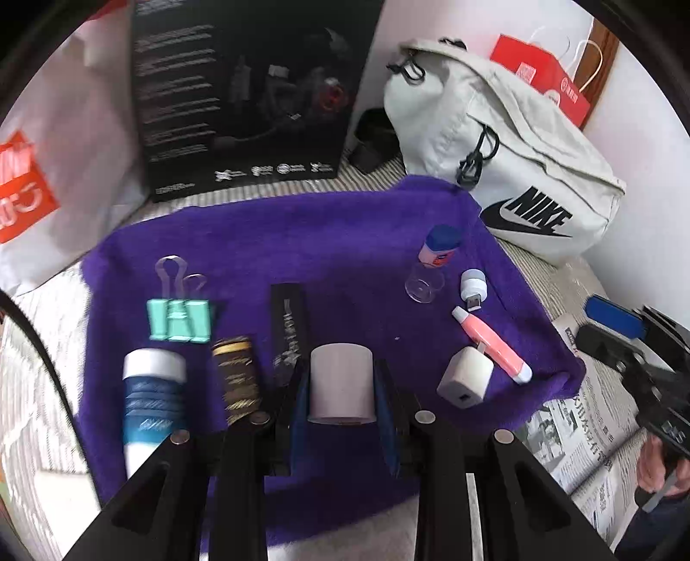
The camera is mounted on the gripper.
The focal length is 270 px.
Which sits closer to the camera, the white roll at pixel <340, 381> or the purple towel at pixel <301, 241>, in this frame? white roll
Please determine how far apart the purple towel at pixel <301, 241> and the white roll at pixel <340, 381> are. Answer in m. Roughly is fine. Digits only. 0.13
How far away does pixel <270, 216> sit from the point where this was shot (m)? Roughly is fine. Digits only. 0.19
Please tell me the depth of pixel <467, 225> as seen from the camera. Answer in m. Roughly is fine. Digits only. 0.24
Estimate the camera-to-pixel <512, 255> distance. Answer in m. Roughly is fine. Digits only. 0.28
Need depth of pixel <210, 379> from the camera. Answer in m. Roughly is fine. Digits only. 0.14
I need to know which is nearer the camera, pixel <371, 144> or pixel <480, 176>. pixel <480, 176>
